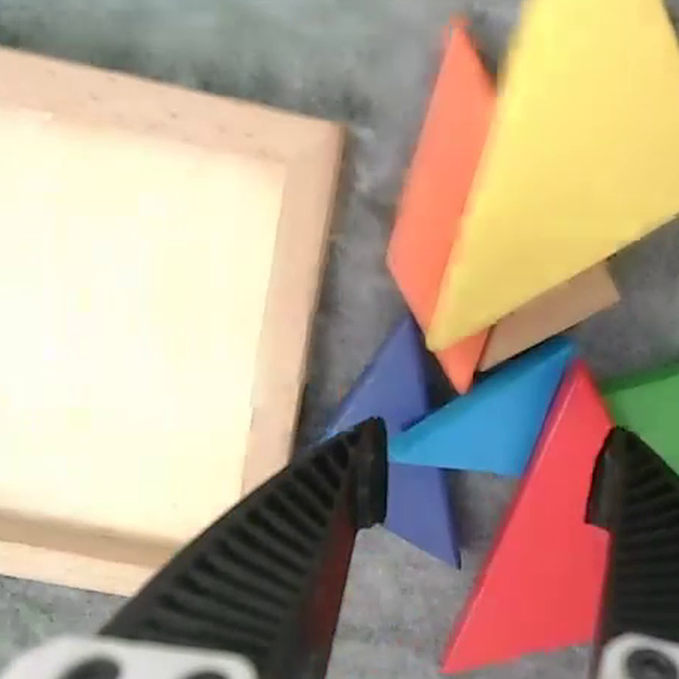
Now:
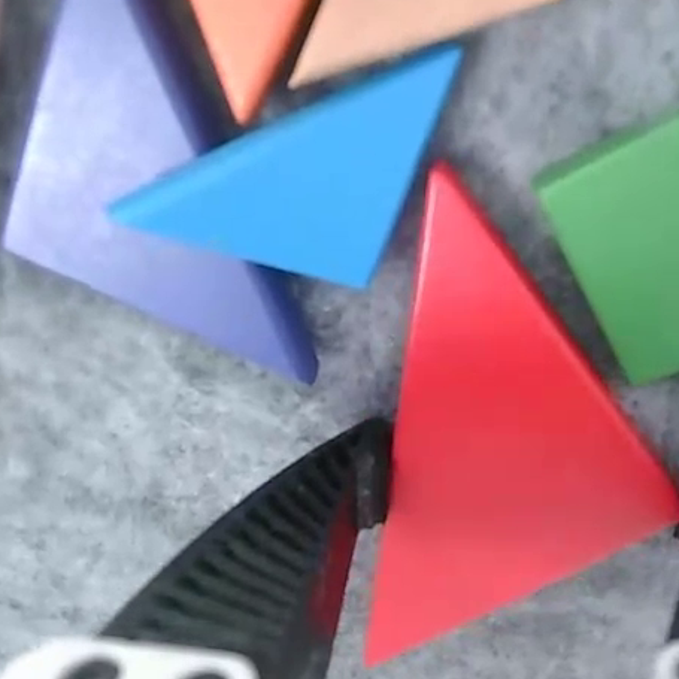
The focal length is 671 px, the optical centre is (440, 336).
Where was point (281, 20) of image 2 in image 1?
[474, 341]
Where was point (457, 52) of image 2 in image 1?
[568, 334]
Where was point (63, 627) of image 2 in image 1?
out of view
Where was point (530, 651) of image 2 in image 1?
out of view
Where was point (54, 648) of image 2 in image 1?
on the gripper
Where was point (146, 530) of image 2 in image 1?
[397, 649]
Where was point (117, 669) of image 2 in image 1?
on the gripper
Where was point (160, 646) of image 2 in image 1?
on the gripper
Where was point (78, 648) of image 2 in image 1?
on the gripper
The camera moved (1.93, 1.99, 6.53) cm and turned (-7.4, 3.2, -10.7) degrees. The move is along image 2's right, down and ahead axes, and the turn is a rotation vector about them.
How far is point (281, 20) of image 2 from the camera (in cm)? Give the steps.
Match in image 1: (474, 341)
Lens distortion: small
With the camera's turn undone = (474, 341) rotated by (7.4, -3.2, 10.7) degrees = (443, 257)
Disparity in y = 257 - 20 = 237 px
Pixels from centre = 257 - 336 = -79 px
Depth = (focal length · move down - pixels from centre · move ahead) / disparity = (671 · 1.99 - (-79) · 6.53) / 237 = (1335.29 - (-515.87)) / 237 = 1851.16 / 237 = 7.8 cm
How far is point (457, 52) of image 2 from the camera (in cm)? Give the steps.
Match in image 1: (568, 334)
Lens distortion: small
With the camera's turn undone = (568, 334) rotated by (7.4, -3.2, 10.7) degrees = (537, 268)
Disparity in y = 268 - 52 = 216 px
Pixels from centre = 268 - 336 = -68 px
Depth = (focal length · move down - pixels from centre · move ahead) / disparity = (671 · 1.99 - (-68) · 6.53) / 216 = (1335.29 - (-444.04)) / 216 = 1779.33 / 216 = 8.2 cm
